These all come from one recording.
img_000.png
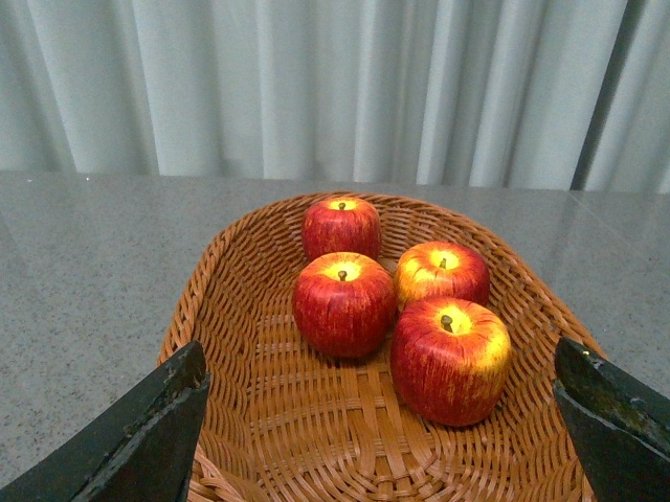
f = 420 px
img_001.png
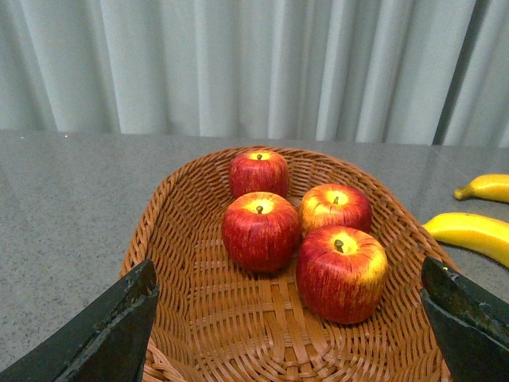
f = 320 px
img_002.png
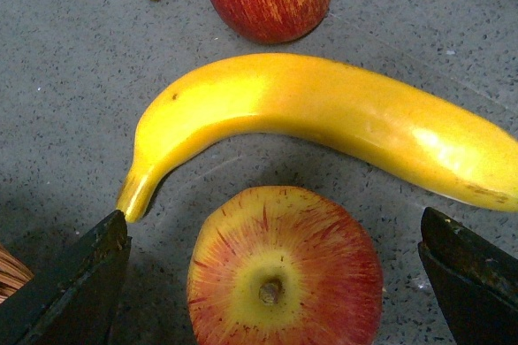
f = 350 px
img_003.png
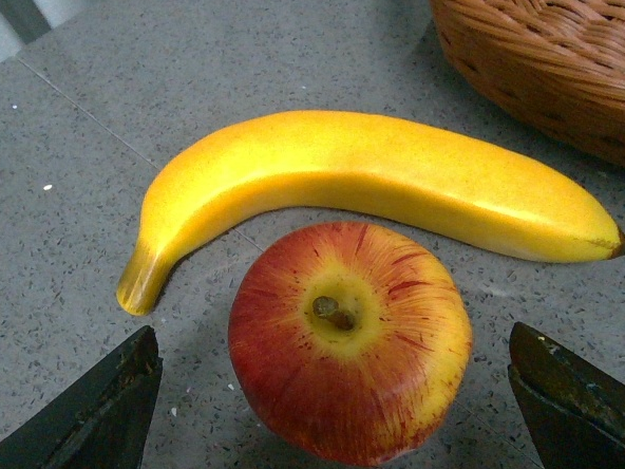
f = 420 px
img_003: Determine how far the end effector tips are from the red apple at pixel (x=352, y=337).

0.9 cm

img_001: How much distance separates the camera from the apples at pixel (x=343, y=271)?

21.7 cm

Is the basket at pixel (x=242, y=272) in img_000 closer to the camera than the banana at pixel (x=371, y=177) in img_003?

no

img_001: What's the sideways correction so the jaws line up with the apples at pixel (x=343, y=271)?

right: 5.2 cm

